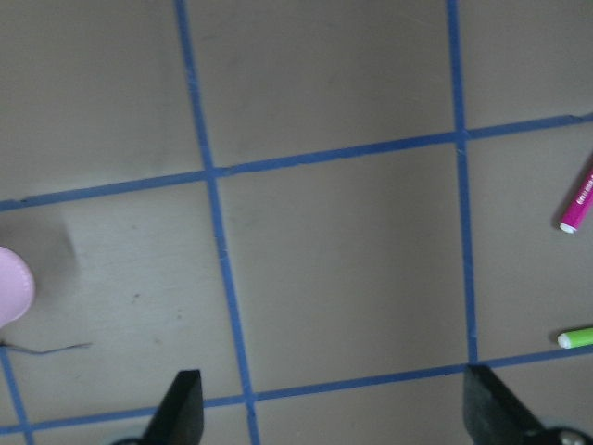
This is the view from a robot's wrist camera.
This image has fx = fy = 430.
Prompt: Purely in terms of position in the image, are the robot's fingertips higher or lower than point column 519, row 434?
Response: In the image, the robot's fingertips appear higher than point column 519, row 434.

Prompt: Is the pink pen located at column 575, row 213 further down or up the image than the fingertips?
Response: The pink pen located at column 575, row 213 is further up in the image.

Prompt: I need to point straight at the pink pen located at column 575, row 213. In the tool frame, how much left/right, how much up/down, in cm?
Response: Go 25.5 cm right and 3.8 cm up.

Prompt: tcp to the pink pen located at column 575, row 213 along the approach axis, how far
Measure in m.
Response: Around 0.262 m forward.

